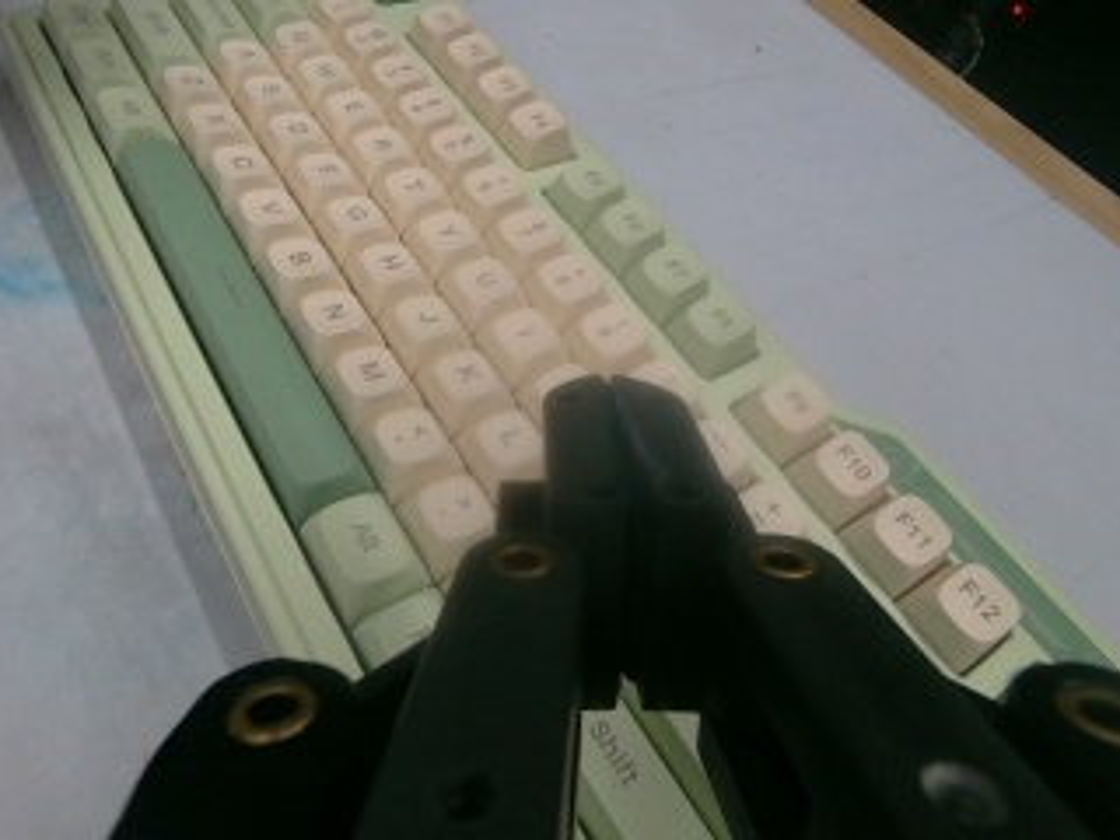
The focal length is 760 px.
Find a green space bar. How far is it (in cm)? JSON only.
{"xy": [316, 474], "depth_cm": 15.1}
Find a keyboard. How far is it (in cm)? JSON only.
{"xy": [383, 253], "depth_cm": 18.8}
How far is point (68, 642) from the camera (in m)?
0.15
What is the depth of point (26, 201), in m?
0.21
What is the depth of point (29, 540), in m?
0.16
